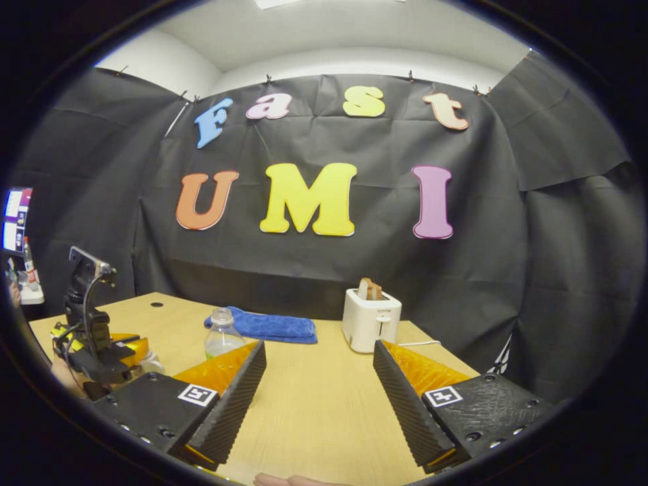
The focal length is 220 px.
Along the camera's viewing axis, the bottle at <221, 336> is 9.9 in out.
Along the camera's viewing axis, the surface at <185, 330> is 20.0 in out.
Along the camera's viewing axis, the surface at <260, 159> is 34.9 in out.
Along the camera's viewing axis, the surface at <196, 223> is 34.9 in out.
